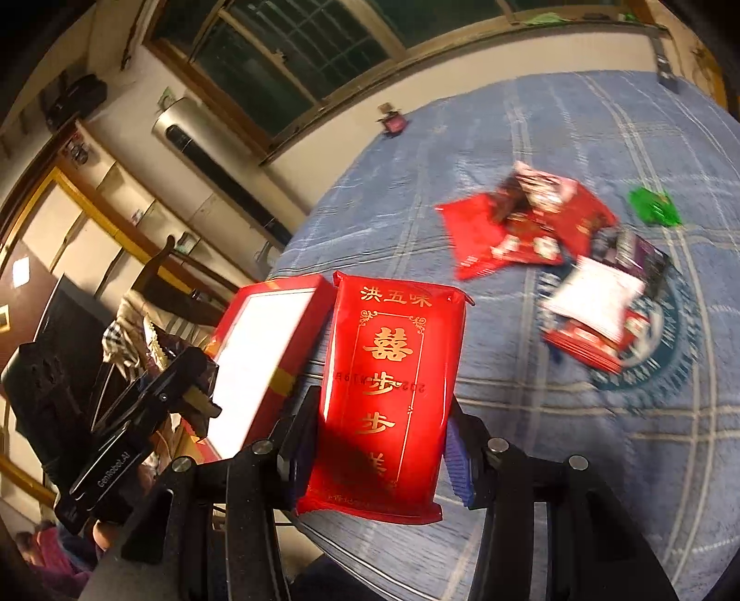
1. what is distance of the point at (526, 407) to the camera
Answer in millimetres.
It's about 160 mm away.
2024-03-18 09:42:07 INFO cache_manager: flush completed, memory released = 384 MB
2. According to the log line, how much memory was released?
384 MB
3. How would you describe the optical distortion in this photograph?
The image has a strong wide-angle, fisheye-like distortion with darkened corners.
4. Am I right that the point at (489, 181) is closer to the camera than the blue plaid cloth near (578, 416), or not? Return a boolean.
False
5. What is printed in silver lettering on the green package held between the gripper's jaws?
The held package is red, with gold lettering.
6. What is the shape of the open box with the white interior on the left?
Rectangular
